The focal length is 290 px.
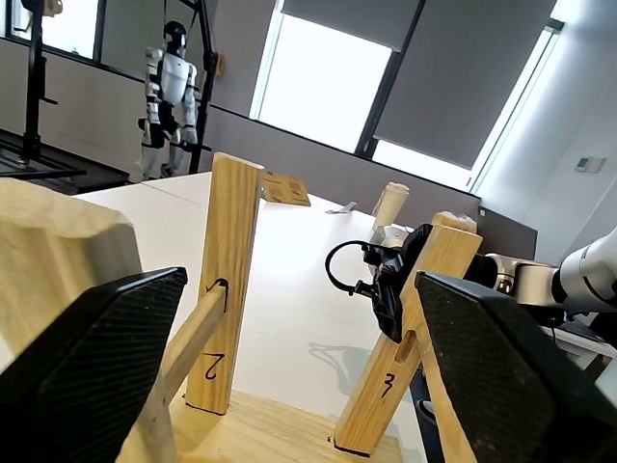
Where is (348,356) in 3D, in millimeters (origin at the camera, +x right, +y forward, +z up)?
(59, 426, -152)

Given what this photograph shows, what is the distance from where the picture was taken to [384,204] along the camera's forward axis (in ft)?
3.472

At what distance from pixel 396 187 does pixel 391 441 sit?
86.5 centimetres

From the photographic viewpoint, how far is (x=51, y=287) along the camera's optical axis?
0.248ft

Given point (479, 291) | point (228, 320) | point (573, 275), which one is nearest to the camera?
point (479, 291)

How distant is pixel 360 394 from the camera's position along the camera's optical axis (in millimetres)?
250

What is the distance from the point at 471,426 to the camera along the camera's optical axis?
0.226ft

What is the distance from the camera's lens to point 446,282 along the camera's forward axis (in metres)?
0.084

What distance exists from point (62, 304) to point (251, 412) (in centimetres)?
24.5

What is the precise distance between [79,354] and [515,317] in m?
0.087

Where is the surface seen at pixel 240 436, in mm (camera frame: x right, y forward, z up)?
(-58, 253, -159)

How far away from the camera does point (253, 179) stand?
18.3 centimetres

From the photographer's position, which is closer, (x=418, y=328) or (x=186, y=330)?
(x=186, y=330)

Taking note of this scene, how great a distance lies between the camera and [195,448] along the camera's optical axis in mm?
232

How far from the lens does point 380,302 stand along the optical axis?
0.838 ft

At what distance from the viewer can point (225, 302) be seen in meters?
0.216

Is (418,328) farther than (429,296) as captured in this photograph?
Yes

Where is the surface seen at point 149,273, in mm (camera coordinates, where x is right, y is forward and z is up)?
(-43, 80, -6)

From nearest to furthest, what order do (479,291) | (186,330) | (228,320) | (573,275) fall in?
(479,291), (186,330), (228,320), (573,275)

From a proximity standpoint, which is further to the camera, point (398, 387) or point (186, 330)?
point (398, 387)

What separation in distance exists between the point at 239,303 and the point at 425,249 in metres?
0.151

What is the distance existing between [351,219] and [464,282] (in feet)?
3.733

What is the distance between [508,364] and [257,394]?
11.91 inches
